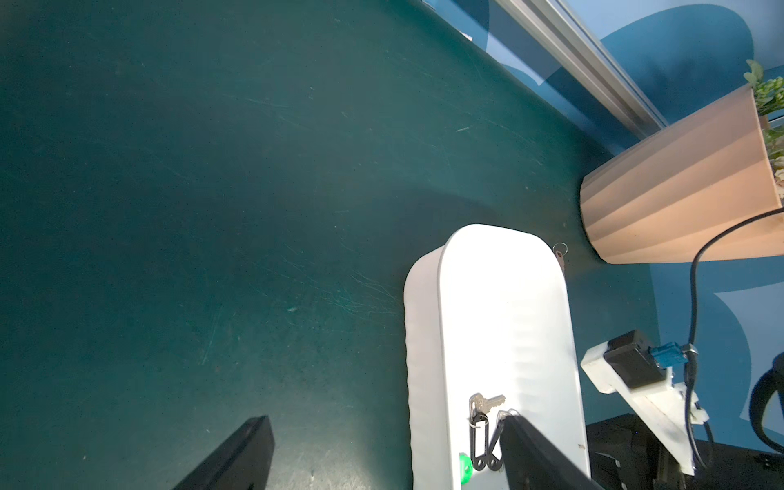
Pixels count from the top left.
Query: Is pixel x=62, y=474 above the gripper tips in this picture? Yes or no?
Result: No.
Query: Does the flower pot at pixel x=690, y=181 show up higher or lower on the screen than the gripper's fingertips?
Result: The flower pot at pixel x=690, y=181 is higher in the photo.
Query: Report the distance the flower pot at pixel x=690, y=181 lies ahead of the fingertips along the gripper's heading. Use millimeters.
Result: 251 mm along the approach axis.
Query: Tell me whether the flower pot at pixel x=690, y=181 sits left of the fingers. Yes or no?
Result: no
